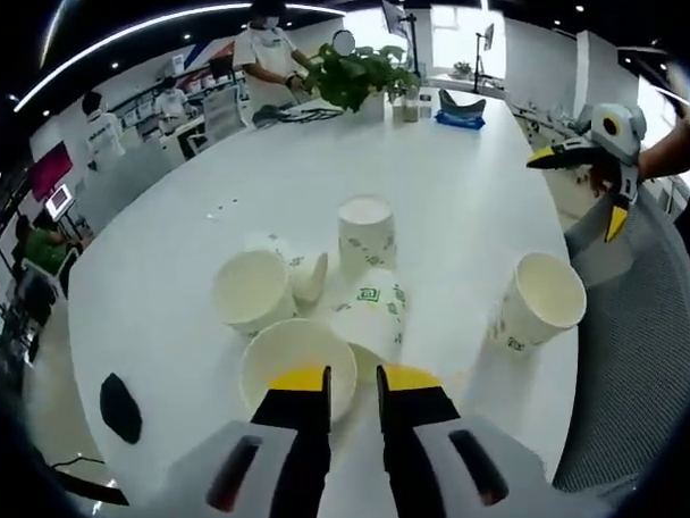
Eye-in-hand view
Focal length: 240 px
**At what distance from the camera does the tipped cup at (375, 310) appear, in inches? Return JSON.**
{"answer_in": 7.0}

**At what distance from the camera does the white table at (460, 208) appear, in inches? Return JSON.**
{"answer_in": 13.8}

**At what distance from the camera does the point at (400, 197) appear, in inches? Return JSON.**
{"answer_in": 15.3}

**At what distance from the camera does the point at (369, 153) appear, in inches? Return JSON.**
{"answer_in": 20.9}

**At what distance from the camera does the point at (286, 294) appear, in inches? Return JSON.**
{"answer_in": 7.0}

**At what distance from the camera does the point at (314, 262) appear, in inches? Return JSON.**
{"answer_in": 9.0}

